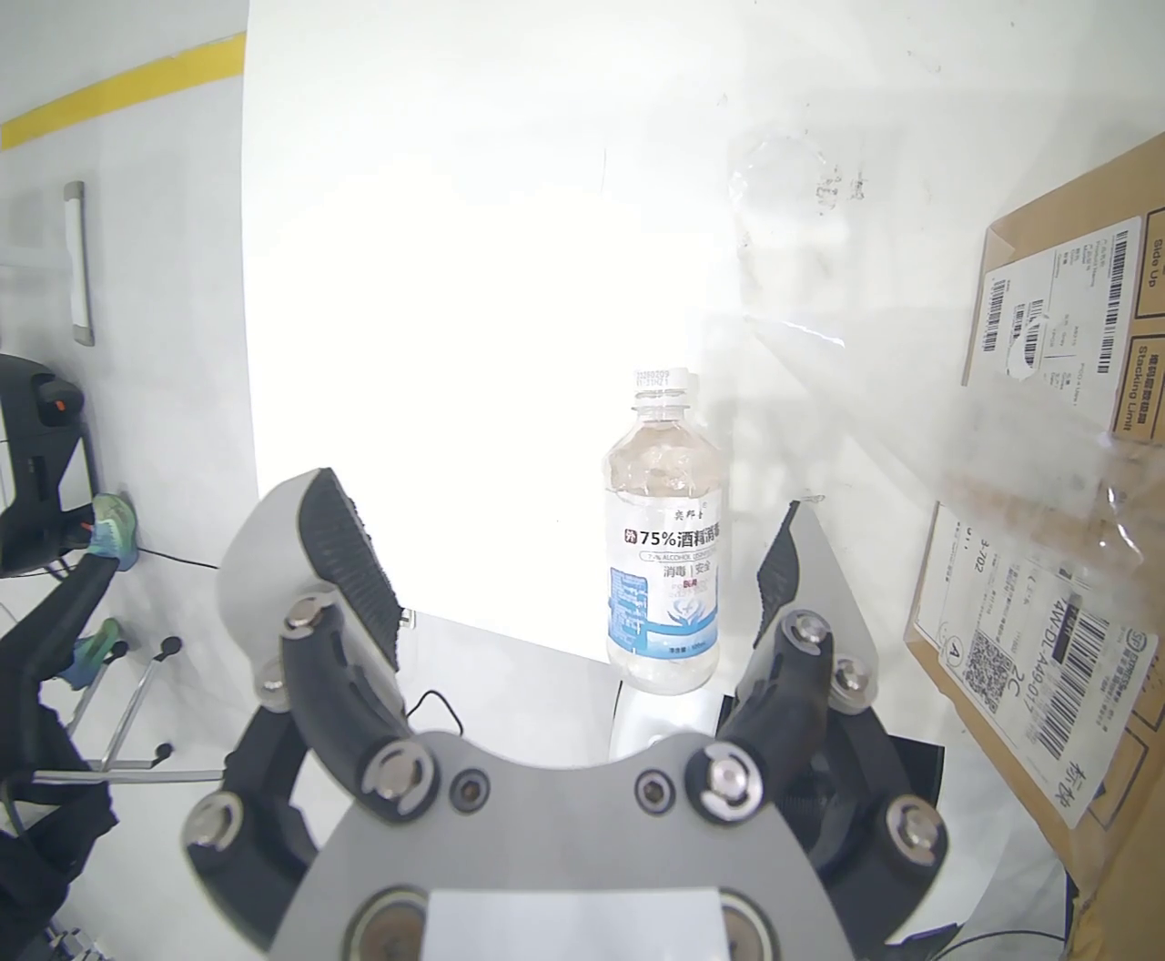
- Depth estimate for the bottle, please.
A: 8.6 in
B: 13.7 in
- A
- How wide does the hand have to open to take the bottle?
A: 2.4 in
B: 4.3 in
- A
- Give me the width of the white label located at x=661, y=541, please.
A: 1.0 in
B: 1.5 in
C: 2.2 in
- C
- how long is the bottle actually, not in the image
A: 6.9 in
B: 11.1 in
- A
- Distance of the white label located at x=661, y=541 from the lens?
A: 8.7 in
B: 2.3 in
C: 5.6 in
D: 3.6 in
- A
